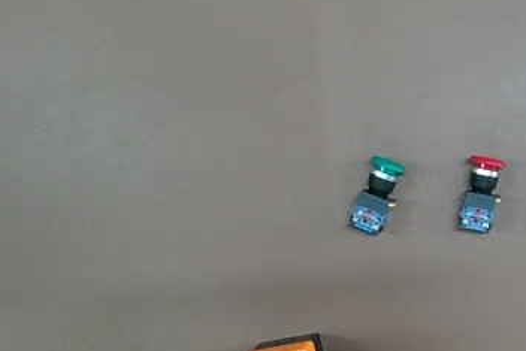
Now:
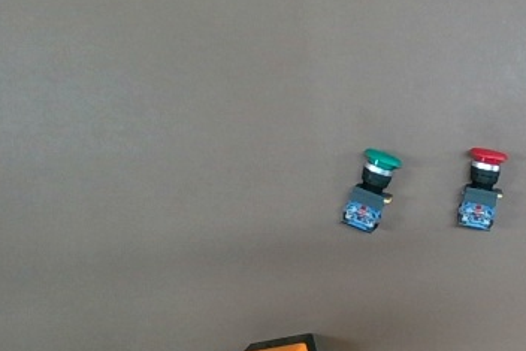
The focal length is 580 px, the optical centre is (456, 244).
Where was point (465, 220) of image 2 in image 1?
[465, 223]
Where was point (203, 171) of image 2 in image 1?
[219, 177]
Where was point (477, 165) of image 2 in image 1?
[477, 171]
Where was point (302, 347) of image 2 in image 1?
[310, 344]
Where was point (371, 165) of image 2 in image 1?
[377, 171]
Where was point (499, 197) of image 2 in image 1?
[498, 202]
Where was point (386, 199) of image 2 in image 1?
[391, 203]
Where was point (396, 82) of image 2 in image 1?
[401, 94]
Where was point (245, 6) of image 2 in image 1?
[261, 24]
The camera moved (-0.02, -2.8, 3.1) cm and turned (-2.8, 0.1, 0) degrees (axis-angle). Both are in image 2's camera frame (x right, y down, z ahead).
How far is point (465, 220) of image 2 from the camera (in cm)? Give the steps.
Match in image 1: (465, 223)
Lens distortion: small
Without the rotation = (465, 223) rotated by (2.8, -0.1, 0) degrees = (464, 195)
Parallax in y = 195 - 220 = -25 px
Pixels from centre = 195 - 244 = -49 px
Depth = (focal length * move down - pixels from centre * move ahead) / parallax = (580 * (-2.8) - (-49) * 3.1) / (-25) = (-1624 - (-151.9)) / (-25) = -1472.1 / (-25) = 58.9 cm
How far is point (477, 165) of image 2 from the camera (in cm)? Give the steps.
Match in image 1: (477, 171)
Lens distortion: small
Without the rotation = (477, 171) rotated by (2.8, -0.1, 0) degrees = (476, 142)
Parallax in y = 142 - 165 = -23 px
Pixels from centre = 142 - 244 = -102 px
Depth = (focal length * move down - pixels from centre * move ahead) / parallax = (580 * (-2.8) - (-102) * 3.1) / (-23) = (-1624 - (-316.2)) / (-23) = -1307.8 / (-23) = 56.9 cm
